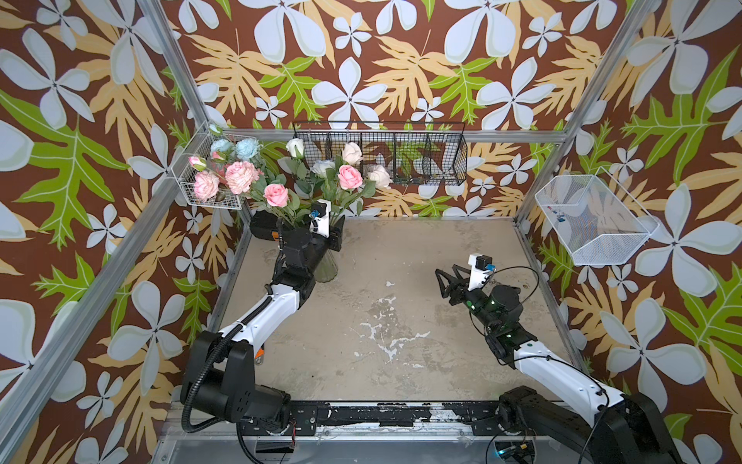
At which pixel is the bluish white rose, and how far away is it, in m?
(319, 167), 0.814 m
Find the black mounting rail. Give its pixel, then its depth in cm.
(297, 418), 75.4 cm
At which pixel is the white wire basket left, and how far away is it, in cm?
(215, 170), 63.2 cm
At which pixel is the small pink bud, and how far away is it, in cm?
(198, 162), 58.3 cm
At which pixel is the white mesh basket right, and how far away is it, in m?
(597, 224), 0.834 m
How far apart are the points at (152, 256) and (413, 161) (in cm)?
85.0
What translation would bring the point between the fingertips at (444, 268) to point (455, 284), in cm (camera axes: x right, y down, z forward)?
0.1, 3.4, -9.3
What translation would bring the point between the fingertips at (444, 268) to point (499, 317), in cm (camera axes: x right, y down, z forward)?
7.9, 9.8, -16.7
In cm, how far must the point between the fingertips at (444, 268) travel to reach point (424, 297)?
22.2
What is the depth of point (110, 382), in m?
0.589
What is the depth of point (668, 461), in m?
0.409
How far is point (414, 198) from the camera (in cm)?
119.3
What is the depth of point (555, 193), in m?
1.041
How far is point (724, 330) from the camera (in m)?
0.526
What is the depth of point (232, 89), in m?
0.853
